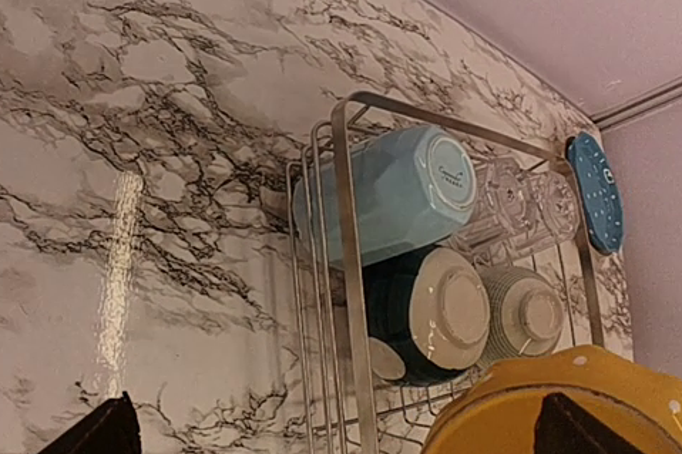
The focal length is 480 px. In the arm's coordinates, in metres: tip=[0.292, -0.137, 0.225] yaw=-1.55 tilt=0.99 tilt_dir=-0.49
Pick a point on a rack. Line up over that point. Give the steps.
Rack: at (368, 427)
Where the gripper would land: (121, 379)
Offset right in the image ≈ 0.112 m
Offset up in the image ≈ -0.020 m
Image right, in the arm's axes = (cos(yaw), sin(yaw)) = (cos(-1.55), sin(-1.55)) = (0.021, -1.000)
Image up, in the arm's axes = (-sin(yaw), cos(yaw)) = (1.000, 0.021)
Move = offset right × image right + offset up × image up = 0.112 × (0.021, -1.000) + (-0.020) × (1.000, 0.021) = (-0.018, -0.112) m
Target = tip + move = (0.292, -0.137) + (-0.018, -0.112) = (0.274, -0.249) m
Length of the move = √((-0.018)² + (-0.112)²) = 0.113 m
Lined up before moving (within 0.02 m)? 0.113 ≥ 0.02, so no
